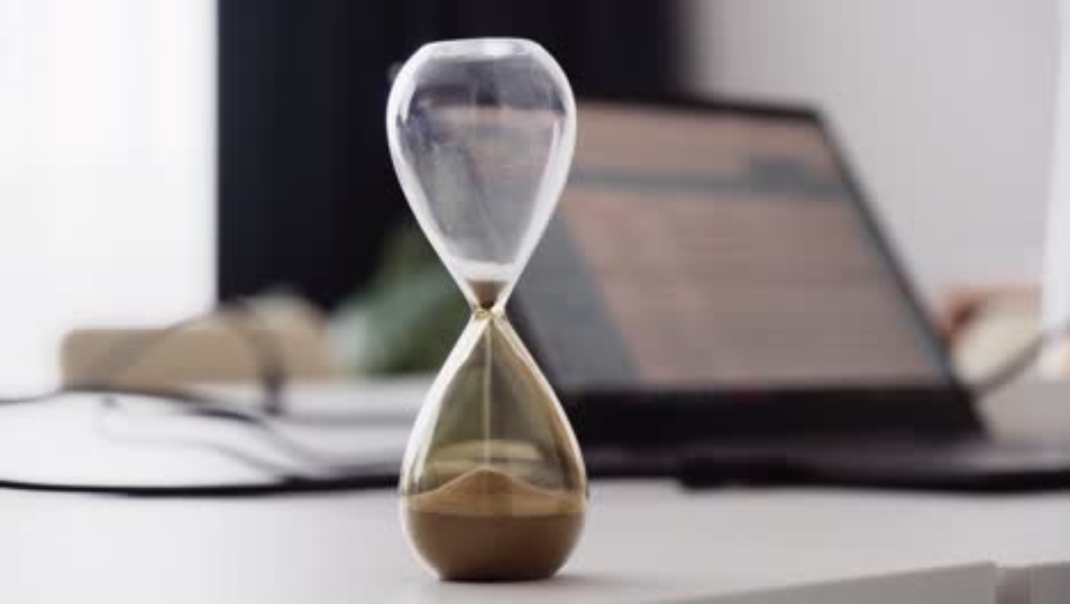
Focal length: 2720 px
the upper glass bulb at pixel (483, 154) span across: 55 millimeters
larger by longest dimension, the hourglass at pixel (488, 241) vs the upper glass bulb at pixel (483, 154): the hourglass
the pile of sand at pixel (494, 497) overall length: 54 millimeters
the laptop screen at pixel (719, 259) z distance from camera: 1432 millimeters
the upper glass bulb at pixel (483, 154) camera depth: 847 millimeters
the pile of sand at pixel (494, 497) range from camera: 832 millimeters
